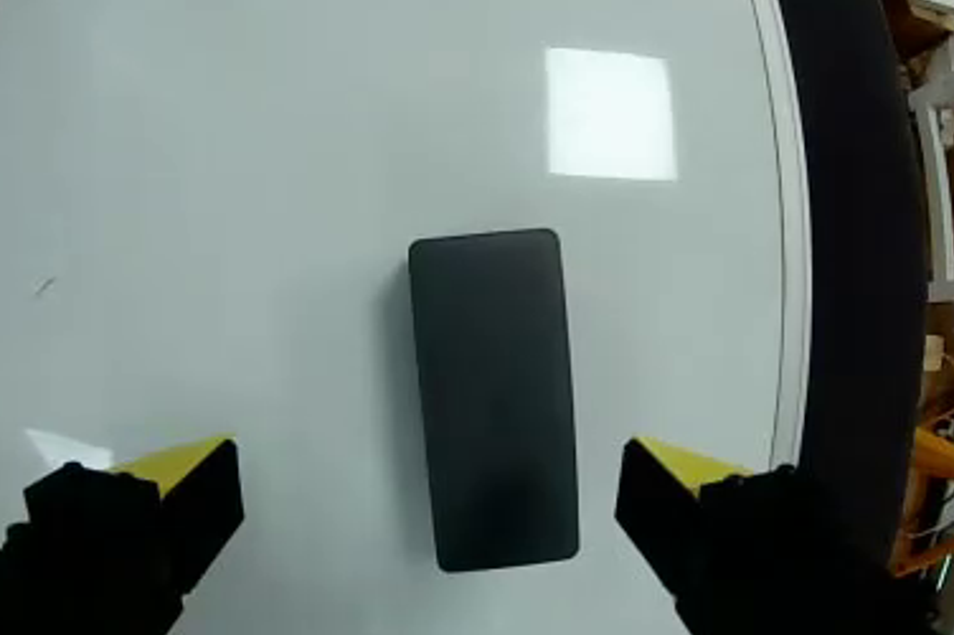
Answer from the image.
the eraser depth value:
15.2 centimetres
the eraser grip opening:
4.5 centimetres
